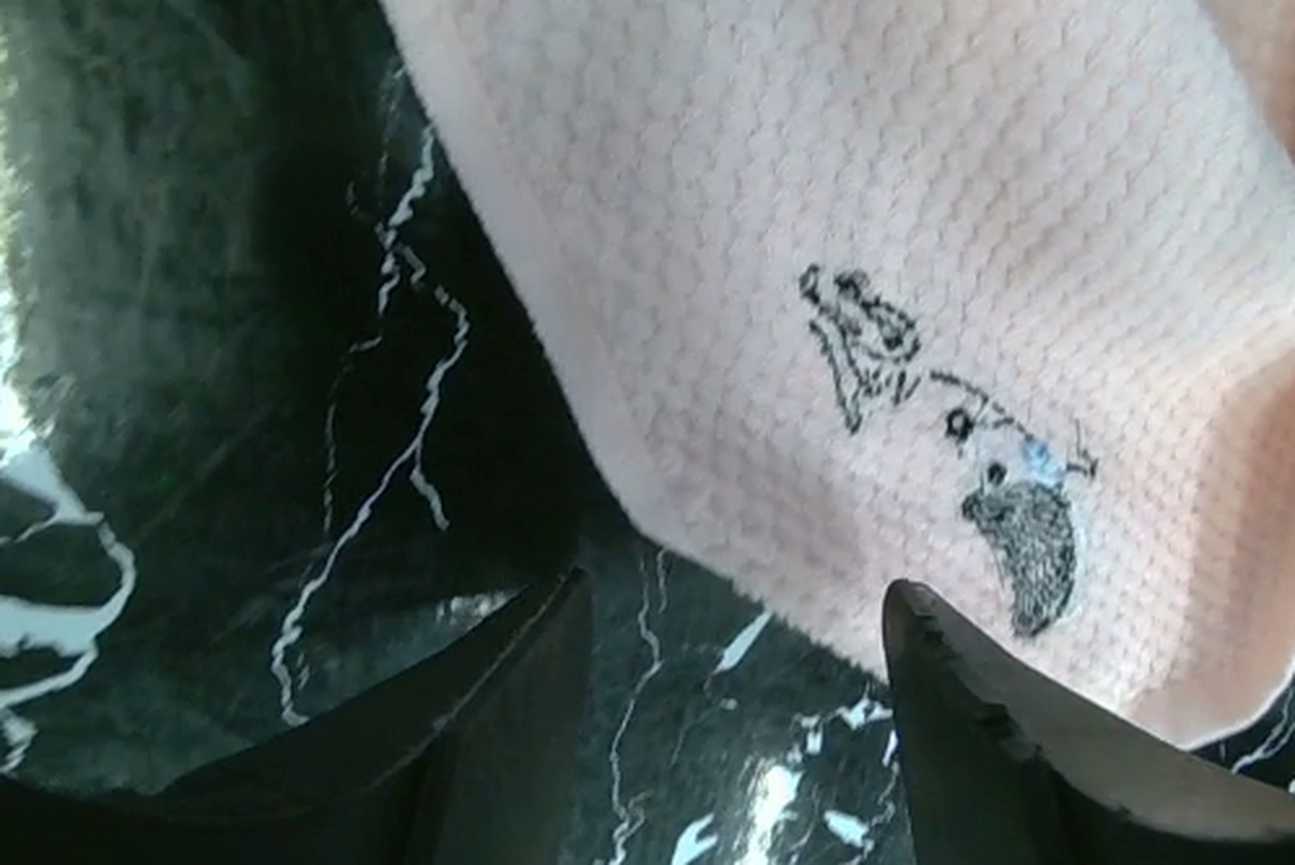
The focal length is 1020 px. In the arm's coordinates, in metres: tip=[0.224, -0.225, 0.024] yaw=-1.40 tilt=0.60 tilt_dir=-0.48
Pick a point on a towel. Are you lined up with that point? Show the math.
Towel: at (1000, 224)
Spot straight below the gripper: (701, 567)
Error right in the image ≈ 0.046 m
Error up in the image ≈ 0.052 m
Image right, in the arm's axes = (cos(yaw), sin(yaw)) = (cos(-1.40), sin(-1.40)) = (0.170, -0.985)
Image up, in the arm's axes = (-sin(yaw), cos(yaw)) = (0.985, 0.170)
Move = error right × image right + error up × image up = 0.046 × (0.170, -0.985) + 0.052 × (0.985, 0.170) = (0.059, -0.036) m
New position = tip + move = (0.224, -0.225) + (0.059, -0.036) = (0.283, -0.261) m
Length of the move = √(0.059² + (-0.036)²) = 0.069 m
Lined up (within 0.02 m)? 0.069 ≥ 0.02, so no
